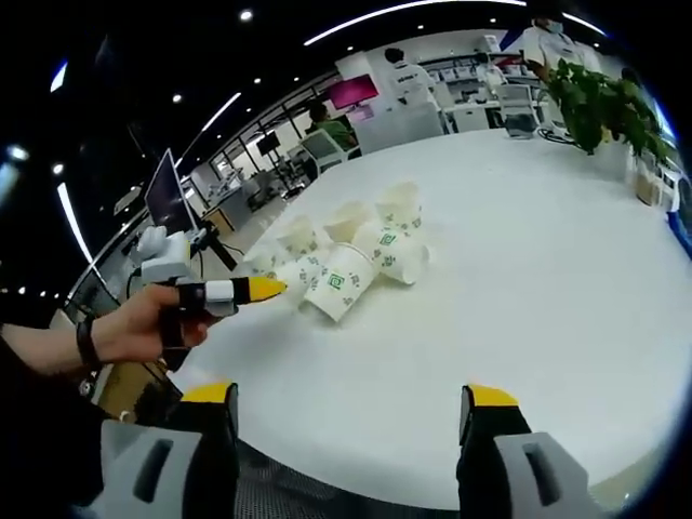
Prompt: Which way, closer to the camera or farther from it, must the monitor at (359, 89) be carried to arrive at the paper cup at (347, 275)?
Response: closer

Prompt: Is the paper cup narrow enough for fingers limited to a 3 centimeters opening?
Response: no

Prompt: Judging by the image, which way, down or up, should the paper cup go to reach the monitor?
Response: up

